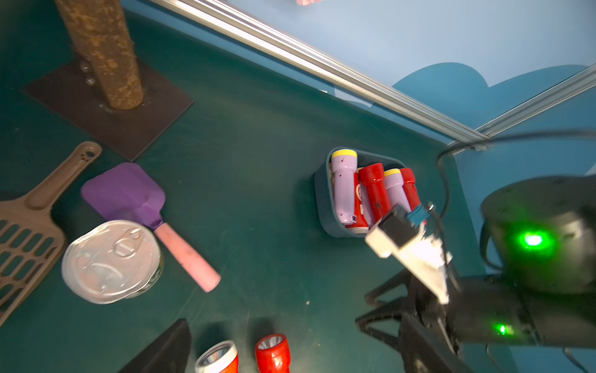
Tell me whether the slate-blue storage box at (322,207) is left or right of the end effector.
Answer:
Right.
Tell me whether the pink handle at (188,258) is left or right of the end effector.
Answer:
Left.
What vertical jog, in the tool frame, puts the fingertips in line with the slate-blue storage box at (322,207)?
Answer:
Down 0.092 m.
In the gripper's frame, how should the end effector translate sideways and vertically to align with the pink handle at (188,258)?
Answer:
Left 0.136 m, down 0.098 m.
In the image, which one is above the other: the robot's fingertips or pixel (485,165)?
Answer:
Pixel (485,165).
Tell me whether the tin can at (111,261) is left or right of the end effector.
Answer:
Left.
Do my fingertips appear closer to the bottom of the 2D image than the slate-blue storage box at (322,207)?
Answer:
Yes.
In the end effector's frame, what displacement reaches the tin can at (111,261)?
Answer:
Left 0.185 m, down 0.059 m, forward 0.098 m.
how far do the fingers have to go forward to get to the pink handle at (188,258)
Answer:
~0.145 m.
